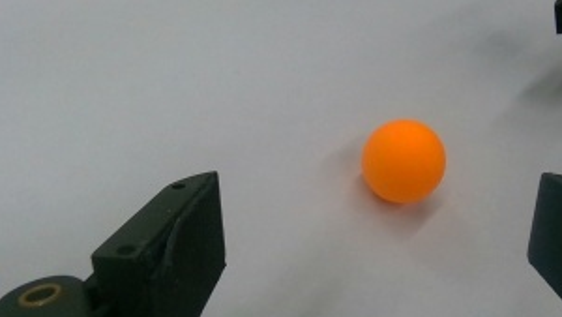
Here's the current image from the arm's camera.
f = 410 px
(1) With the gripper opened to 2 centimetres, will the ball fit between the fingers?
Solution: No.
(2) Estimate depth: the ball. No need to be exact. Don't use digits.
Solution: Eighteen centimetres.
